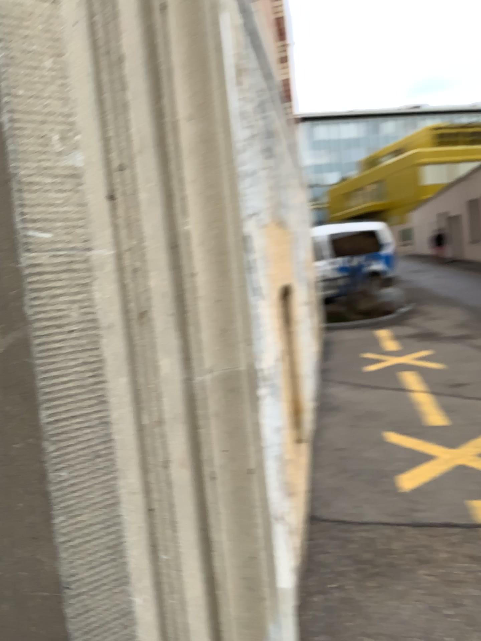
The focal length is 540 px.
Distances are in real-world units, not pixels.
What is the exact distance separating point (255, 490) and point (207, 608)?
0.38ft

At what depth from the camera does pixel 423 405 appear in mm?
4551

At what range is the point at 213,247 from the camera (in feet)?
1.73

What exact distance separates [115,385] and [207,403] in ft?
0.49

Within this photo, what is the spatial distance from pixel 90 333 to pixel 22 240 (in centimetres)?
8

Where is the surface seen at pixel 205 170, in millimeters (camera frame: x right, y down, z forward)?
(-33, -138, 517)

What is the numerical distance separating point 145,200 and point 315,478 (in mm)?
3109

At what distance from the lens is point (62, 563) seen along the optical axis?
14.1 inches

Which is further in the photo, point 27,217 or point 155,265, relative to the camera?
point 155,265

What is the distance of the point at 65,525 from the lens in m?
0.36

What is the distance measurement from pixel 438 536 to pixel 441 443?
1212 mm

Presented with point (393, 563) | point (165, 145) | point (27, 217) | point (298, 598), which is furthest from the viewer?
point (393, 563)

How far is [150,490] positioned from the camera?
43 cm

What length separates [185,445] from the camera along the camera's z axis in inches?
19.0

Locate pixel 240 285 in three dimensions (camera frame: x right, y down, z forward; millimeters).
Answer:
(1, -27, 525)

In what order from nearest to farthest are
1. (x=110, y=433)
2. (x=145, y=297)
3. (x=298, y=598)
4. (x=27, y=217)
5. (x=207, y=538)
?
(x=27, y=217), (x=110, y=433), (x=145, y=297), (x=207, y=538), (x=298, y=598)

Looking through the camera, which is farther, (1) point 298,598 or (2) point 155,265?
(1) point 298,598

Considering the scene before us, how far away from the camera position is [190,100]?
1.64 ft

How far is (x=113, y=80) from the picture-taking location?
42 cm

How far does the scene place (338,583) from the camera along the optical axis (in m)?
2.27

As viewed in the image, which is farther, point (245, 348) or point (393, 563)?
point (393, 563)

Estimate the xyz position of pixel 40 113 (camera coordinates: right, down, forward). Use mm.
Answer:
(-129, -130, 349)

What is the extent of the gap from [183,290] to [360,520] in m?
2.61
